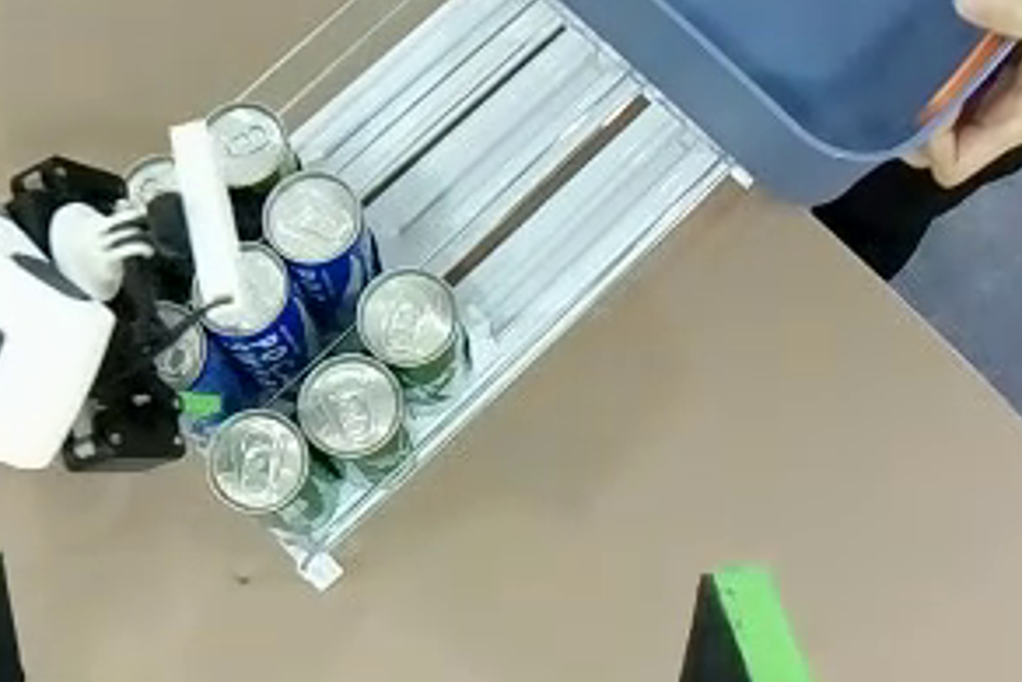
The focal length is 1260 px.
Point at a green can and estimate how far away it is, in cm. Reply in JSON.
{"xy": [407, 316], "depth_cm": 62.6}
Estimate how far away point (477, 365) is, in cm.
74.8
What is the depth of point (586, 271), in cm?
75.8
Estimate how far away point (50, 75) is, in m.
0.861
